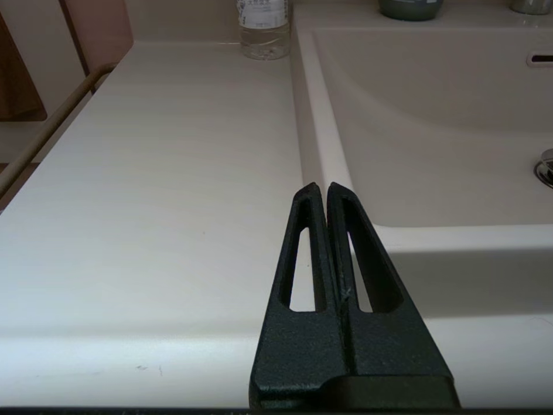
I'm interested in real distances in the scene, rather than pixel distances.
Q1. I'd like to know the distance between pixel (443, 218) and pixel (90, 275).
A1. 29.5cm

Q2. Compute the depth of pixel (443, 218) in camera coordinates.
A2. 34.5cm

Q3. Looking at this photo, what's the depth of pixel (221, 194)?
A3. 30.2cm

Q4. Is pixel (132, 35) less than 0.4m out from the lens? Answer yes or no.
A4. no

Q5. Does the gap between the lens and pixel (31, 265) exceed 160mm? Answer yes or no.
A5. yes

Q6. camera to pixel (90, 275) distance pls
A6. 24.3cm

